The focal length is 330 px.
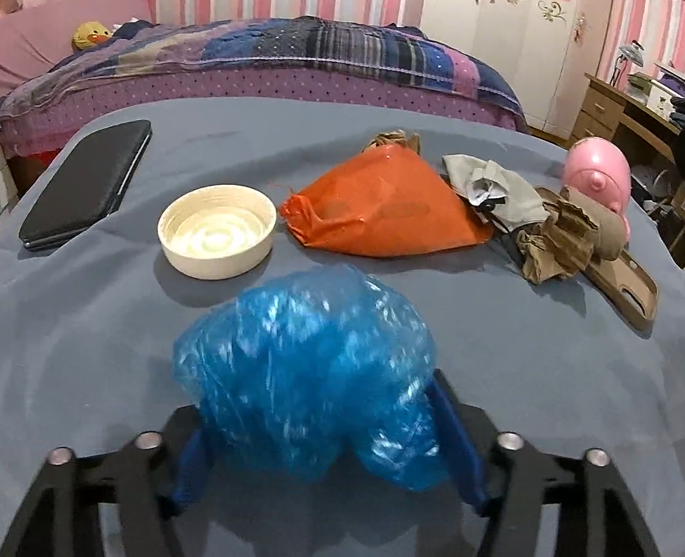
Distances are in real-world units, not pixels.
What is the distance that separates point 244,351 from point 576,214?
19.4 cm

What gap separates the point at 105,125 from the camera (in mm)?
255

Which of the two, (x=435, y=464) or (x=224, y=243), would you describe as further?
(x=224, y=243)

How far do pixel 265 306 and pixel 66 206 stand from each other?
0.190 metres

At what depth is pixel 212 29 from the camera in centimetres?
102.1

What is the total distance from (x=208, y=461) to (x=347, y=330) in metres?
0.061

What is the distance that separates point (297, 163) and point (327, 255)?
0.086m

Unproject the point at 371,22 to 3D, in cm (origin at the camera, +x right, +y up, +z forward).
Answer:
(26.3, 212.0, 210.8)

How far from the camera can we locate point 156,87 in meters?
0.775

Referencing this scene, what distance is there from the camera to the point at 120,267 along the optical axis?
143 mm

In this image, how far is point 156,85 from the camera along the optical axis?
77.3cm

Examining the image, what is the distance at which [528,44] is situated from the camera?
1.663 m

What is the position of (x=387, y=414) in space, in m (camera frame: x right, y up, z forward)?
(0.012, -0.036, 0.083)

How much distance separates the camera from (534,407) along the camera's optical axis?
0.119 meters

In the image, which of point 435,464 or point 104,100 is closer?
point 435,464

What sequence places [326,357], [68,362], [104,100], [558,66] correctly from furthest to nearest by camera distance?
[558,66] → [104,100] → [68,362] → [326,357]

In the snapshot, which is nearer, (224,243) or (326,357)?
(326,357)

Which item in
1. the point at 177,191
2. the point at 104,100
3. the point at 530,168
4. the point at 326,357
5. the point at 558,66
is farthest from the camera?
the point at 558,66

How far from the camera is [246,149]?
0.223m

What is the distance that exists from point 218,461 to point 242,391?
41mm

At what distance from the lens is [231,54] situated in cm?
76.3

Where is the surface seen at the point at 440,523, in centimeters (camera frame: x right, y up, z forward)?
(3.5, -8.3, 8.6)

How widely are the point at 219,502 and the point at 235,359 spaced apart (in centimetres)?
5.5
